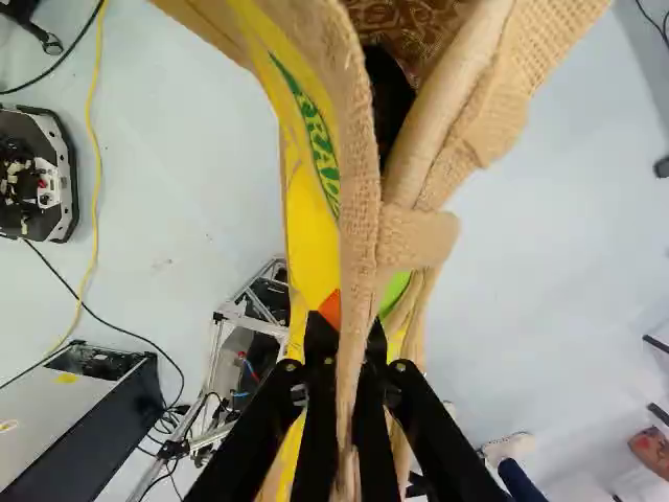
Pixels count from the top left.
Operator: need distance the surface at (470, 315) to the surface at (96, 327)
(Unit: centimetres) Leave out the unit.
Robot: 190.1
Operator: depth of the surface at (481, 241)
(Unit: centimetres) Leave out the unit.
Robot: 107.2
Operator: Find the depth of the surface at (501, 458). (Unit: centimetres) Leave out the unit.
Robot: 134.9
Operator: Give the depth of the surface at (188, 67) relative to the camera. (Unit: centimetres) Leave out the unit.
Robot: 91.1
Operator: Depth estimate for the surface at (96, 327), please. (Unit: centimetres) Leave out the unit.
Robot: 128.1
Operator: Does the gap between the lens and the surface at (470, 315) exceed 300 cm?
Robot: no
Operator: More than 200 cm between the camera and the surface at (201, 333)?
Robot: no
